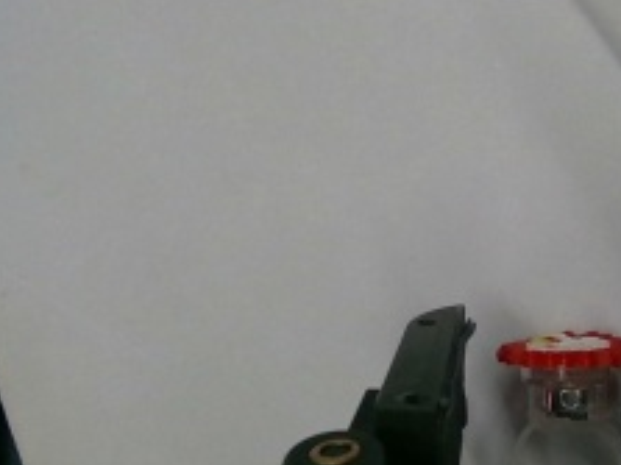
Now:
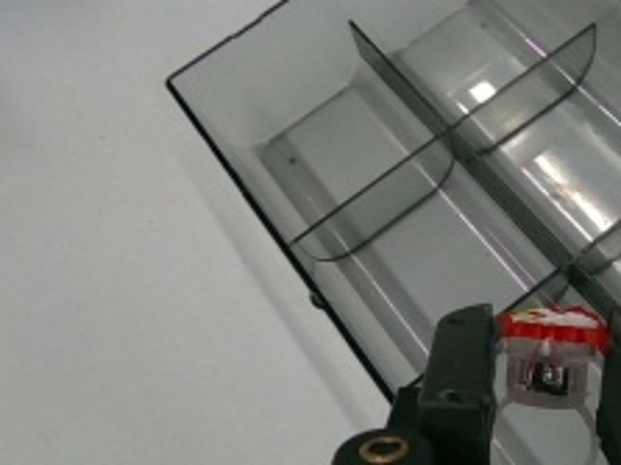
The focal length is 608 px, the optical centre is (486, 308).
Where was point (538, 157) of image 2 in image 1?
out of view
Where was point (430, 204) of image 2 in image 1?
out of view
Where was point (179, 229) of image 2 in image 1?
out of view
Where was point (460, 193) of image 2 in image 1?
out of view
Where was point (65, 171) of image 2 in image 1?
out of view
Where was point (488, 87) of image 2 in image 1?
out of view
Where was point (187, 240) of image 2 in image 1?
out of view
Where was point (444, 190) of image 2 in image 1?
out of view
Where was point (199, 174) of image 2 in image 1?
out of view
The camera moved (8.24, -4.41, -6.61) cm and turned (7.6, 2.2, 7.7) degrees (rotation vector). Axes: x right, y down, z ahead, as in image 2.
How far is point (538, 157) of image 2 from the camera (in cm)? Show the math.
Same point in image 1: out of view, so can't triangulate
Estimated depth ~ 20.8 cm
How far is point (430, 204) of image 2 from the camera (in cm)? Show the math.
Same point in image 1: out of view, so can't triangulate
Estimated depth ~ 20.8 cm
